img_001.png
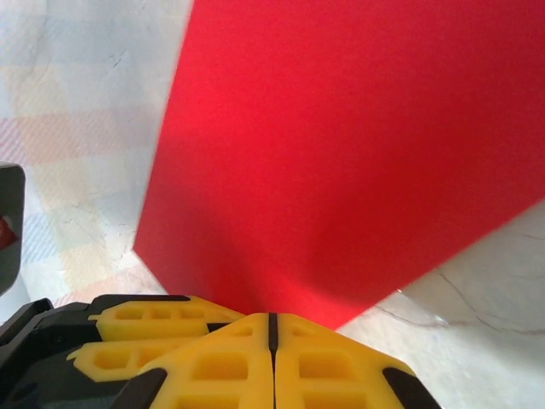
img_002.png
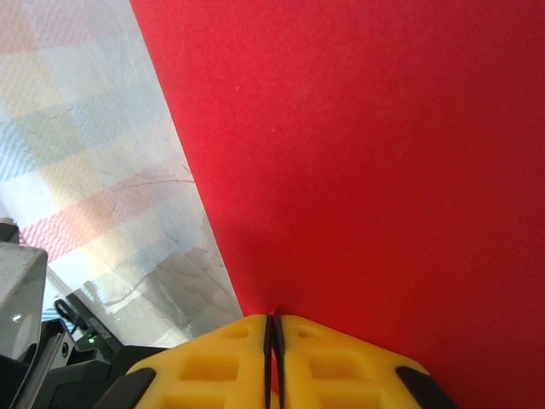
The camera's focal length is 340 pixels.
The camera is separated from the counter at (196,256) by 0.114 m.
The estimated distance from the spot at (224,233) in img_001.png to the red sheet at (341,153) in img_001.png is 0.069 m.
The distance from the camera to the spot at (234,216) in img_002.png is 0.083 m.
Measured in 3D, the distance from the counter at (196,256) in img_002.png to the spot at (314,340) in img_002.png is 0.055 m.
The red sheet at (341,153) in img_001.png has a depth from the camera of 0.097 m.
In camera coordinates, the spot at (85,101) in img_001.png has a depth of 0.201 m.
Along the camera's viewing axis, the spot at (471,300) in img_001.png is 0.084 m out.
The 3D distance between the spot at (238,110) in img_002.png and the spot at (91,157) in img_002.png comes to 0.097 m.
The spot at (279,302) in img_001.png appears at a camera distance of 0.133 m.
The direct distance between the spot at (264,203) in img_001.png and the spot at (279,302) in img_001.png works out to 0.041 m.
